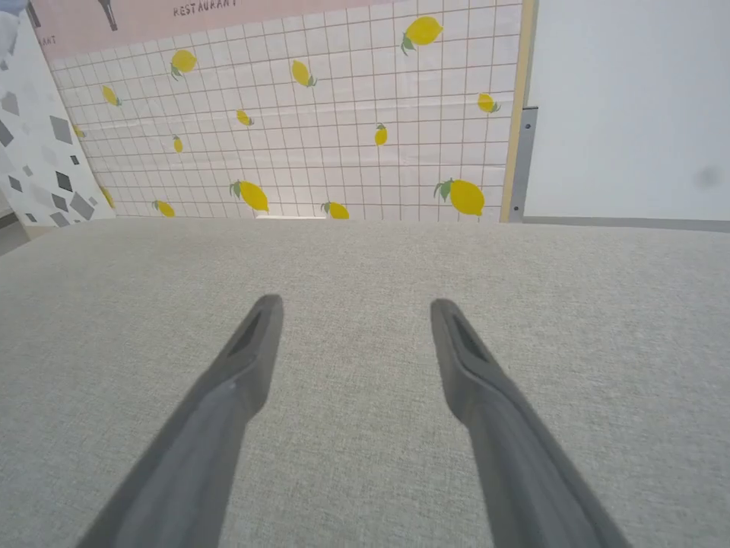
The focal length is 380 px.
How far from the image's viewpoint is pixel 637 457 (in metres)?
0.18

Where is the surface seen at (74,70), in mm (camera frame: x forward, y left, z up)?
(989, 829, 582)

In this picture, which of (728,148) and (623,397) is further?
(728,148)

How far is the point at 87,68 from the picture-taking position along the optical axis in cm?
97.6

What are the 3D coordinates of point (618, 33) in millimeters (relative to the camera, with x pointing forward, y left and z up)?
(828, -560, 532)

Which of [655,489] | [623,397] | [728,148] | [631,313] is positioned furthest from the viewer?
[728,148]

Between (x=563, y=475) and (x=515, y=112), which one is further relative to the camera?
(x=515, y=112)

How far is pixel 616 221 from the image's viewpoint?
1.05 meters

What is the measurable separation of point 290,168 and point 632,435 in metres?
0.95

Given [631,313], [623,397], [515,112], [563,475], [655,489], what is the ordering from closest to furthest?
[563,475], [655,489], [623,397], [631,313], [515,112]

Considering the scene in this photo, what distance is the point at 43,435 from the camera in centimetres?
22.2

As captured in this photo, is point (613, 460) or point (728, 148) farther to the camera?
point (728, 148)

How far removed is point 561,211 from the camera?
1071 mm

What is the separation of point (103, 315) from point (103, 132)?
3.469 ft

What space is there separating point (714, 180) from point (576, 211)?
310 millimetres

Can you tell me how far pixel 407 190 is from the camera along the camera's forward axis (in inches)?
37.59

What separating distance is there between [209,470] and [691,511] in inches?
8.16

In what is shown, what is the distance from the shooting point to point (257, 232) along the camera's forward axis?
447 millimetres

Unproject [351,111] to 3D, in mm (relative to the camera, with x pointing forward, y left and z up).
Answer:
(882, 31, 385)

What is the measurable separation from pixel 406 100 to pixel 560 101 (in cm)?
39.5

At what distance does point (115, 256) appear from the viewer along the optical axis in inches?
16.53

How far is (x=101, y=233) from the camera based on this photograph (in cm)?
49.8

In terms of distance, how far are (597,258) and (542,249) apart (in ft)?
0.15
